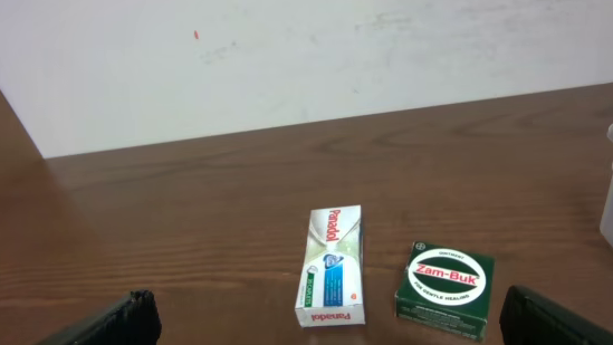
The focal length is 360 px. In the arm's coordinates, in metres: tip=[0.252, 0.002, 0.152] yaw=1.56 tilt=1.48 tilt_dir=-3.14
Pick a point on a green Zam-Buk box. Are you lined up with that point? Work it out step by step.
Green Zam-Buk box: pixel (446, 287)
Where the gripper would land if it went straight down: below the image
Error right in the image ≈ 0.075 m
Error up in the image ≈ 0.120 m
Image right, in the arm's axes = (cos(yaw), sin(yaw)) = (cos(1.56), sin(1.56)) = (0.011, 1.000)
Image up, in the arm's axes = (-sin(yaw), cos(yaw)) = (-1.000, 0.011)
Move = error right × image right + error up × image up = 0.075 × (0.011, 1.000) + 0.120 × (-1.000, 0.011) = (-0.119, 0.076) m
Target = tip + move = (0.252, 0.002) + (-0.119, 0.076) = (0.133, 0.078) m
Length of the move = √((-0.119)² + 0.076²) = 0.141 m
Lined up (within 0.02 m)? 0.141 ≥ 0.02, so no
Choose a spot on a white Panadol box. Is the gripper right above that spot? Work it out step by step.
White Panadol box: pixel (329, 299)
Where the gripper would land if it went straight down: below the image
Error right in the image ≈ -0.010 m
Error up in the image ≈ 0.118 m
Image right, in the arm's axes = (cos(yaw), sin(yaw)) = (cos(1.56), sin(1.56)) = (0.011, 1.000)
Image up, in the arm's axes = (-sin(yaw), cos(yaw)) = (-1.000, 0.011)
Move = error right × image right + error up × image up = -0.010 × (0.011, 1.000) + 0.118 × (-1.000, 0.011) = (-0.118, -0.009) m
Target = tip + move = (0.252, 0.002) + (-0.118, -0.009) = (0.134, -0.007) m
Length of the move = √((-0.118)² + (-0.009)²) = 0.118 m
Lined up (within 0.02 m)? 0.118 ≥ 0.02, so no
